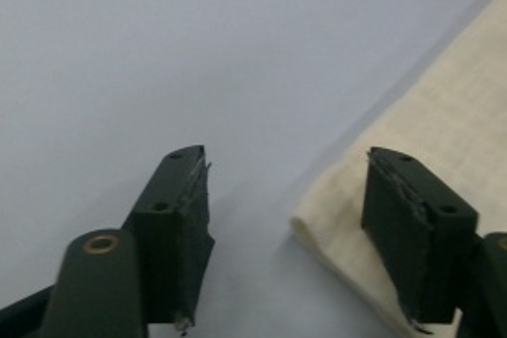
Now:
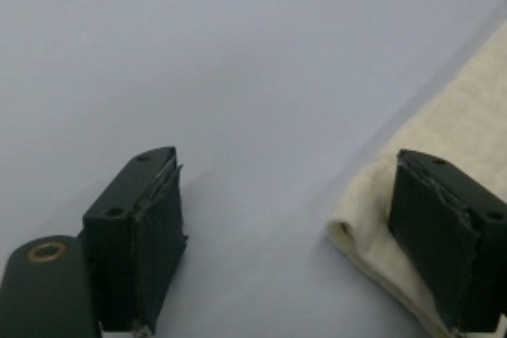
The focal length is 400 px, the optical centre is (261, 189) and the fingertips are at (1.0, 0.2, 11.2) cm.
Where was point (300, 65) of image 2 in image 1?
[285, 68]
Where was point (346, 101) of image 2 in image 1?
[327, 103]
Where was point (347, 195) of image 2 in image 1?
[307, 194]
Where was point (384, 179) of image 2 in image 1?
[348, 177]
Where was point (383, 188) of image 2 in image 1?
[345, 185]
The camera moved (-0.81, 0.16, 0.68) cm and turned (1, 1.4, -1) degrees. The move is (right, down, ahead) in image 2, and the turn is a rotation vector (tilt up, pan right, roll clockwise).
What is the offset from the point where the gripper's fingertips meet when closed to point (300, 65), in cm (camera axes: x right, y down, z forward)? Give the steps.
In image 1: (285, 68)
Lens distortion: small
Without the rotation = (285, 68) rotated by (-1, -1.4, 1) degrees = (277, 76)
Shift in x = 277 − 300 = -23 px
Pixels from centre = 277 − 261 = 16 px
Depth = (focal length × move right − pixels from centre × move ahead) / shift = (400 × (-0.81) − 16 × 0.68) / (-23) = (-324 − 10.88) / (-23) = -334.88 / (-23) = 14.6 cm
Right of the camera = (x − centre x) × depth / focal length = (300 − 261) × 14.6 / 400 = 1.4 cm
Down from the camera = (y − centre y) × depth / focal length = (65 − 189) × 14.6 / 400 = -4.5 cm
From the fingertips = (right, down, depth) − fingertips = (1.4, -4.5, 14.6) − (1.0, 0.2, 11.2) = (0.4, -4.7, 3.4) cm
Is that point where the fingertips would close? no
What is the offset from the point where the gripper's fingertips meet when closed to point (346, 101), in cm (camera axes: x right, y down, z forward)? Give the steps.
In image 1: (327, 103)
Lens distortion: small
Without the rotation = (327, 103) rotated by (-1, -1.4, 1) degrees = (318, 112)
Shift in x = 318 − 346 = -28 px
Pixels from centre = 318 − 261 = 57 px
Depth = (focal length × move right − pixels from centre × move ahead) / shift = (400 × (-0.81) − 57 × 0.68) / (-28) = (-324 − 38.76) / (-28) = -362.76 / (-28) = 13.0 cm
Right of the camera = (x − centre x) × depth / focal length = (346 − 261) × 13.0 / 400 = 2.8 cm
Down from the camera = (y − centre y) × depth / focal length = (101 − 189) × 13.0 / 400 = -2.9 cm
From the fingertips = (right, down, depth) − fingertips = (2.8, -2.9, 13.0) − (1.0, 0.2, 11.2) = (1.8, -3.1, 1.8) cm
Is that point where the fingertips would close? no
